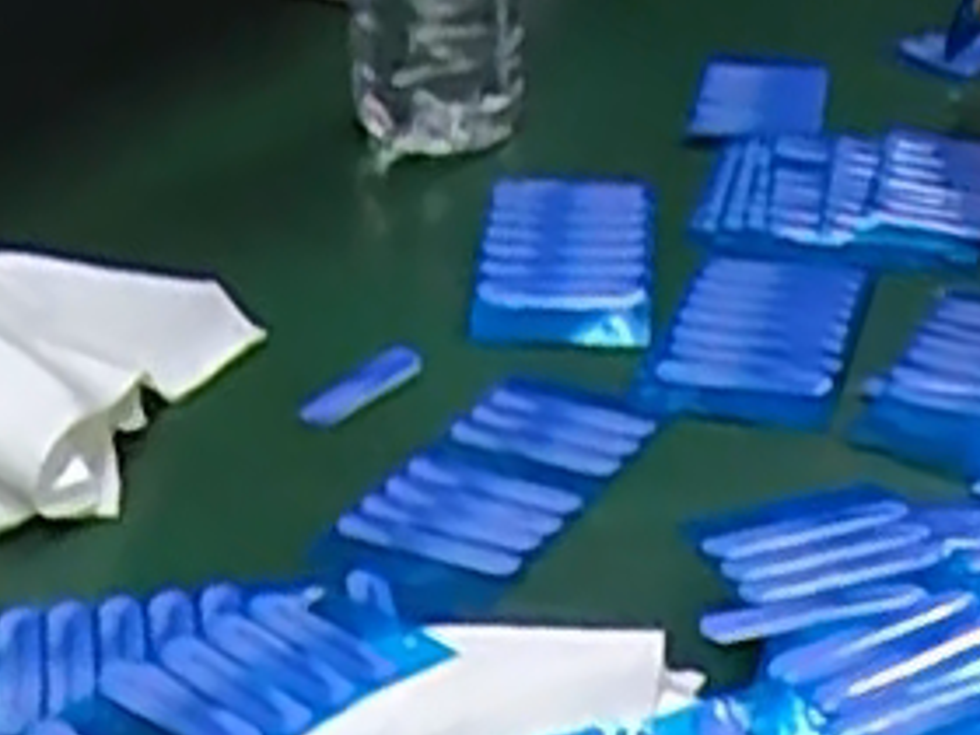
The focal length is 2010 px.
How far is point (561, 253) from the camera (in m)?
0.624
